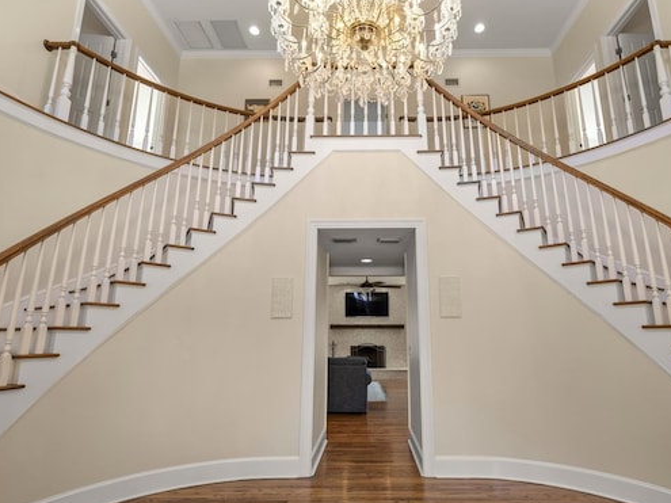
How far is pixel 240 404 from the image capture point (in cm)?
286

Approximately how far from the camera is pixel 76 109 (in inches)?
169

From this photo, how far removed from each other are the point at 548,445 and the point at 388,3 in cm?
352

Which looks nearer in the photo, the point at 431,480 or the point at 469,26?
the point at 431,480

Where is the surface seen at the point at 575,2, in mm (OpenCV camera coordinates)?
(3715, -3828, 5102)

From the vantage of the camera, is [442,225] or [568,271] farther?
[442,225]

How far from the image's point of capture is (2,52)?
370cm

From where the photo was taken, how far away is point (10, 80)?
3.74m

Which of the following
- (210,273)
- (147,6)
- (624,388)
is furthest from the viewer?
(147,6)

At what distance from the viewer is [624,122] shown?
3924 millimetres

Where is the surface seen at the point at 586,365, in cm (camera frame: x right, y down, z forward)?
(194, 88, 244)

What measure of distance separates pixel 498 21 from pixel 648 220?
4.36m

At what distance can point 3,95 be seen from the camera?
3165 mm

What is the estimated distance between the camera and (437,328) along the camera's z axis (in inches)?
114

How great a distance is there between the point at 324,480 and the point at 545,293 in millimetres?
2349

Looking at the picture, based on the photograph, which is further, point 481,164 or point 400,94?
point 481,164

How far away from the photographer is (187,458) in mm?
2695

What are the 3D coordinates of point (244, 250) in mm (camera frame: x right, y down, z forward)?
(-792, -5, 3178)

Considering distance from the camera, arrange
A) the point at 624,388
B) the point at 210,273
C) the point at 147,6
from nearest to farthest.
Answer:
the point at 624,388 < the point at 210,273 < the point at 147,6

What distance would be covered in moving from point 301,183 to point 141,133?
297cm

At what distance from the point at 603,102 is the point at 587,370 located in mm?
3582

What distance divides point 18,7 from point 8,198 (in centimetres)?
218

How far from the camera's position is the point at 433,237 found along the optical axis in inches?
123
